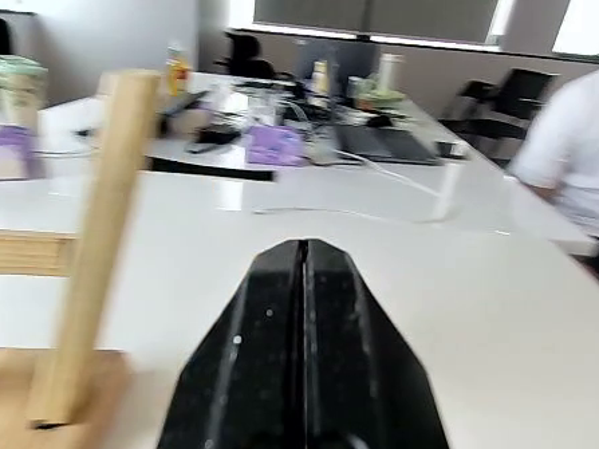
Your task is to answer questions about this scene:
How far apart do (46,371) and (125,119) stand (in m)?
0.159

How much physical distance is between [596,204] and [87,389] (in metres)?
1.133

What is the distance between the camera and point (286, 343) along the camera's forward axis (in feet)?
0.207

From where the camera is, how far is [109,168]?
0.209m

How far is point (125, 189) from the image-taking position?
0.709ft

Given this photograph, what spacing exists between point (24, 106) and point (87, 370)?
2.508ft

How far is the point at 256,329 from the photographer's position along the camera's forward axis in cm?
6.5

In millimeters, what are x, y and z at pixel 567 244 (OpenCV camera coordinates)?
(418, 31, 619)

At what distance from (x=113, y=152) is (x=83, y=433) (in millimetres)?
176

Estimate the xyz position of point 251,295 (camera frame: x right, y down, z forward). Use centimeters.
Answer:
(-0.8, 1.3, 7.2)

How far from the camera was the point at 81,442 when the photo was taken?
252 mm

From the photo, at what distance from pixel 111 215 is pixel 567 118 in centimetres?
109.5

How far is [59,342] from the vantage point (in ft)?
0.791

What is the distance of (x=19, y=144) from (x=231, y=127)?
459mm

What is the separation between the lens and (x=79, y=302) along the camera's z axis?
0.762 feet

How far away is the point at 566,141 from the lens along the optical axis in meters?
0.983

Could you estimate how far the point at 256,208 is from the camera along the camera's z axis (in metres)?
0.634

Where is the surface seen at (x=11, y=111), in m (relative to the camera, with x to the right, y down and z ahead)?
(-0.556, -0.218, 0.813)
